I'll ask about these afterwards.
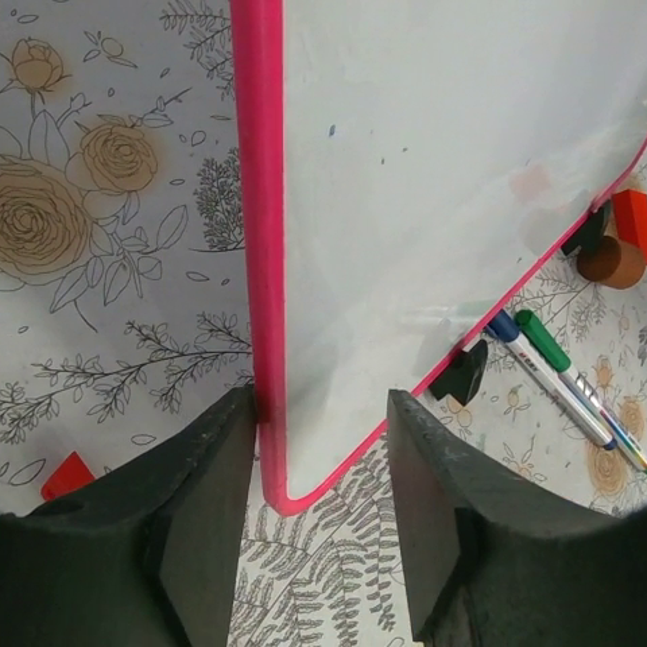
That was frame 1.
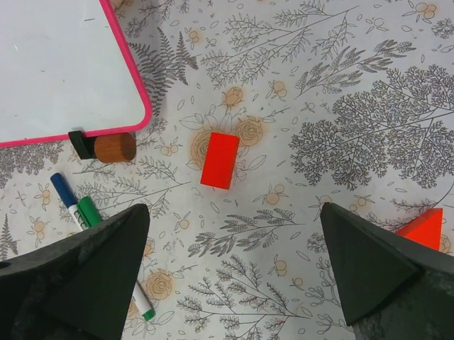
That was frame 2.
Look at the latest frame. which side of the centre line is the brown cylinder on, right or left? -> Left.
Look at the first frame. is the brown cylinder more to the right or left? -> Right.
